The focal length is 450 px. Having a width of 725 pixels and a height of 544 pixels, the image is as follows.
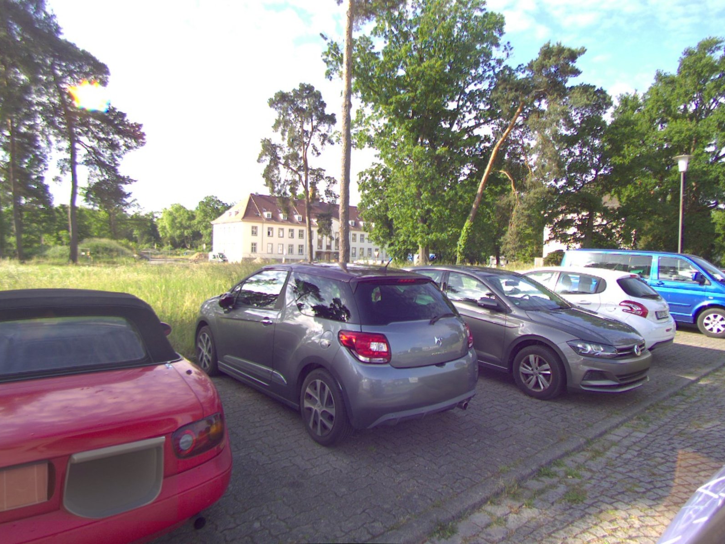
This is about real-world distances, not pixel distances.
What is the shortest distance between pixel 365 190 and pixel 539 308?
70.6 m

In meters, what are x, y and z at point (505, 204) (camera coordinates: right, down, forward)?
(12.75, -5.79, 40.60)

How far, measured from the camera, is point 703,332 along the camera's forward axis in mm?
11209

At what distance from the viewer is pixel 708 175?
47.4 m

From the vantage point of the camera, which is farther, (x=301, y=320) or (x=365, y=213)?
(x=365, y=213)

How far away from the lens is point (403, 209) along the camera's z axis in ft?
146

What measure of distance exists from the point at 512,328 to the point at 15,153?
47569mm

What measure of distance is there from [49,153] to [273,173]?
23.3 metres

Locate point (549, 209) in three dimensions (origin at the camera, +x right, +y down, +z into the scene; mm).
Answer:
(23148, -7420, 56308)

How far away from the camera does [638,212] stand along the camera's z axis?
49.9 meters

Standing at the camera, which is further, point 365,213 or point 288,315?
point 365,213

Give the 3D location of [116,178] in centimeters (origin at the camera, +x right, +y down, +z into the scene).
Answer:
(-2262, -826, 4067)

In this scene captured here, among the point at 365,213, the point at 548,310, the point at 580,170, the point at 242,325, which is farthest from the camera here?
the point at 365,213

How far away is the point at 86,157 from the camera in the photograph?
41608 millimetres

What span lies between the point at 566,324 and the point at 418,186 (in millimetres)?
40150

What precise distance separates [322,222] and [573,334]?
48.9 m

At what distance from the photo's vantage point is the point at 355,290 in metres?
3.81

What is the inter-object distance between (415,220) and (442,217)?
114 inches

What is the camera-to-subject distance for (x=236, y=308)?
200 inches

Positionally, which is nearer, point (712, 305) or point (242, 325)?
point (242, 325)

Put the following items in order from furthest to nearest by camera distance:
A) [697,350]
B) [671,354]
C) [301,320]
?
[697,350] > [671,354] > [301,320]

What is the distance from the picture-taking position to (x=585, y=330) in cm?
507

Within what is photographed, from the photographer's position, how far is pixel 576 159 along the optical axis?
48067 mm
